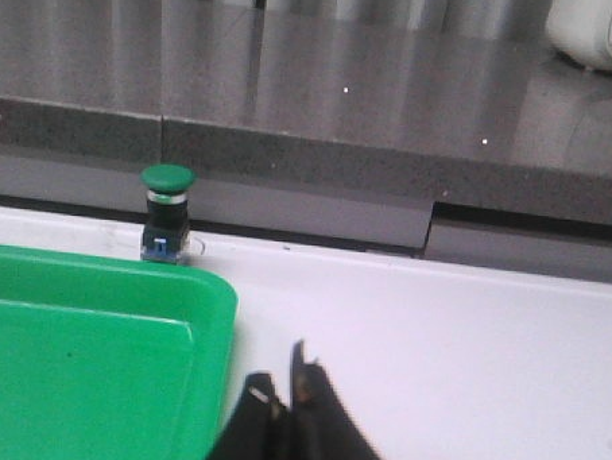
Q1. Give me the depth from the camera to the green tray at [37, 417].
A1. 13.4 in

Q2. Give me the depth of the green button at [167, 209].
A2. 18.2 in

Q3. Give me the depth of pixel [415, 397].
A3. 15.8 in

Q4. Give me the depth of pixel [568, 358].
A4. 18.3 in

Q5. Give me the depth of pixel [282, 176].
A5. 20.9 in

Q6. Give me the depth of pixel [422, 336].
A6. 18.3 in

